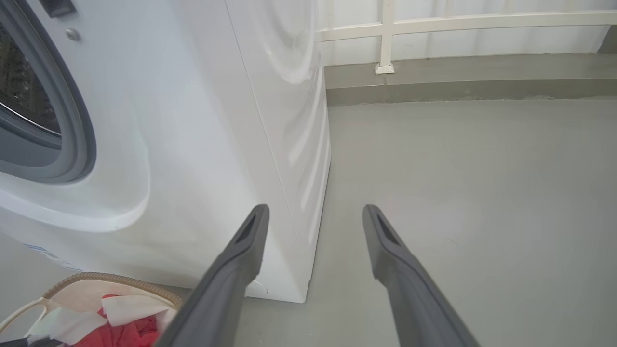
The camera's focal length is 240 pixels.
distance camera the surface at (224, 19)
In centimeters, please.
15.8 cm
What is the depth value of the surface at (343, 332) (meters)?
0.417 m
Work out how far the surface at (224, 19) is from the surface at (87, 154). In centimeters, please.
22.0 cm
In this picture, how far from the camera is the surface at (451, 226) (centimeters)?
54.2 cm
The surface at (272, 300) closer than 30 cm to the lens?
nope
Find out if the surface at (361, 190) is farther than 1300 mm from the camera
nope
